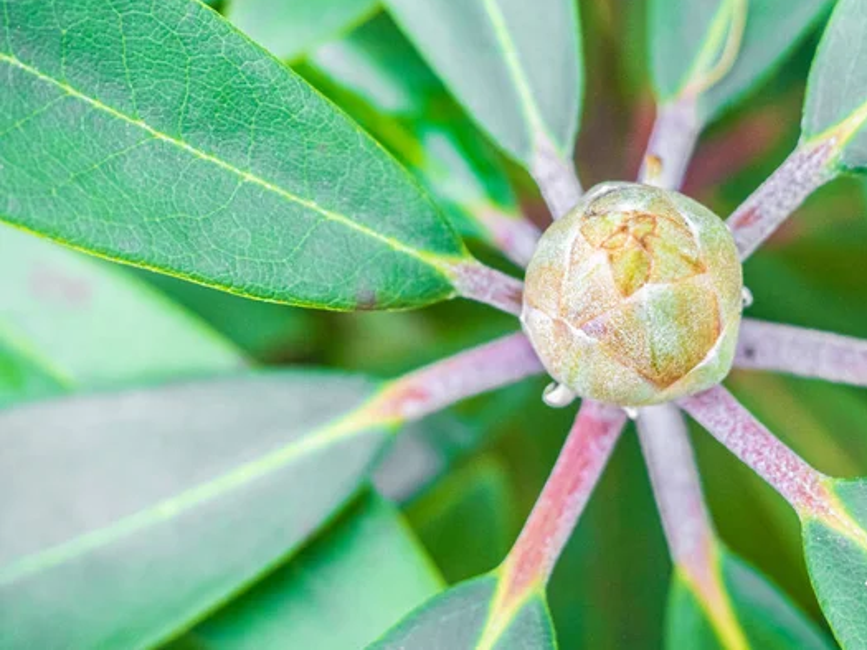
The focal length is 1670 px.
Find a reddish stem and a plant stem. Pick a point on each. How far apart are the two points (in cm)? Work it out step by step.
Reddish stem: pixel (848, 360), depth: about 11.5 cm
Plant stem: pixel (559, 503), depth: about 11.2 cm
Gap in the image plane: about 2.2 cm
Depth gap = 11.5 - 11.2 = 0.3 cm
Total distance = sqrt(gap in the image plane^2 + depth gap^2) = sqrt(2.2^2 + 0.3^2) = 2.2 cm
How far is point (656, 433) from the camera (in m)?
0.120
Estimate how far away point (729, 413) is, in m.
0.110
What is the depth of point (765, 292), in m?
0.170
